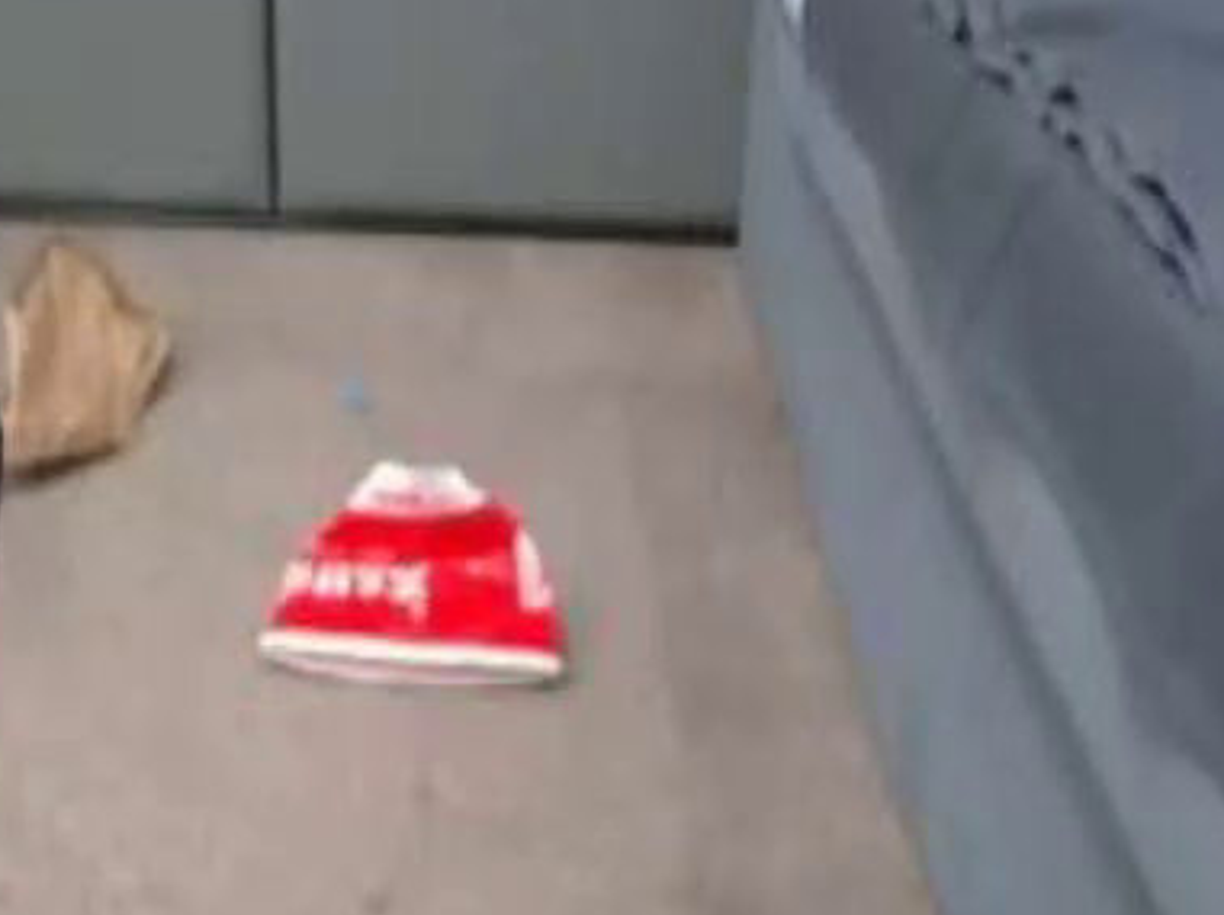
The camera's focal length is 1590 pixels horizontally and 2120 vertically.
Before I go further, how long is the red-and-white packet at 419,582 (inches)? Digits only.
6.0
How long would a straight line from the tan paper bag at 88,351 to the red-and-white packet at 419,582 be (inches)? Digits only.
13.8
